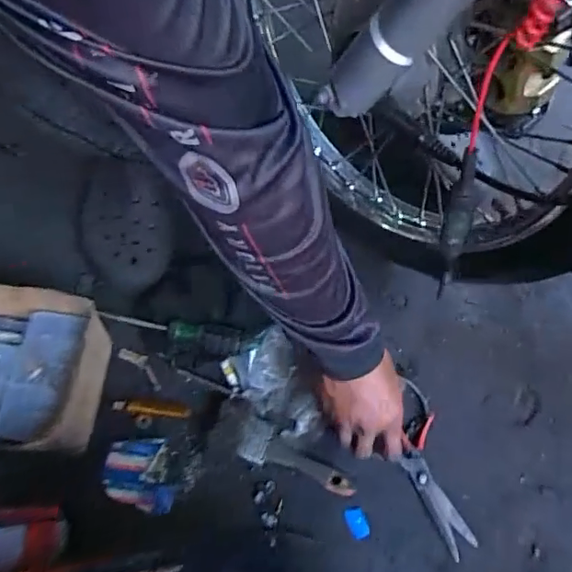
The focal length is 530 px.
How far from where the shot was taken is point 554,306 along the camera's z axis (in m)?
0.660

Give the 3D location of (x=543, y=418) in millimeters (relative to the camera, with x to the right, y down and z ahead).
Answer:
(301, 155, 618)

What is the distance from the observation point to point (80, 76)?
9.64 inches

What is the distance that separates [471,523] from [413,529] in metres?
0.065

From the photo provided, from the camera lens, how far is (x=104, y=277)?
0.635 metres

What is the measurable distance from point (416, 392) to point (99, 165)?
479mm

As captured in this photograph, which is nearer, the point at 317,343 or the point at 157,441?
the point at 317,343

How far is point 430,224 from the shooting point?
2.015ft

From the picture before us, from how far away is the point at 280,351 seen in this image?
626mm

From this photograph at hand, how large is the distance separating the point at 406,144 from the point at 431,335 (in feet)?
0.793

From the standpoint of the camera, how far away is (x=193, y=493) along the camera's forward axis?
0.560 meters

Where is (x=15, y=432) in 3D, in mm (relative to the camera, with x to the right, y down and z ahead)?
(-266, 144, 519)

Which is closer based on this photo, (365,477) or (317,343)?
(317,343)

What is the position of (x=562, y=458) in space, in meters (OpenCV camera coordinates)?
(0.314, 0.196, 0.600)

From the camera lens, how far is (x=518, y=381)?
63.8 cm

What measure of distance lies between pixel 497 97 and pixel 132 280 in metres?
0.435

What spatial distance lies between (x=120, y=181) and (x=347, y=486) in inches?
17.44

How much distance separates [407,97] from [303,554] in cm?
45.4

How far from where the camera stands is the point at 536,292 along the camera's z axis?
2.188 ft

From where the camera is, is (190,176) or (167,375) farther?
(167,375)

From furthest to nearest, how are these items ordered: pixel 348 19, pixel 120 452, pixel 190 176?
pixel 120 452 → pixel 348 19 → pixel 190 176

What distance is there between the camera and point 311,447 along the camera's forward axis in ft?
1.919

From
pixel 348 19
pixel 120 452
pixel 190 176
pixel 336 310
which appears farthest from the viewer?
pixel 120 452
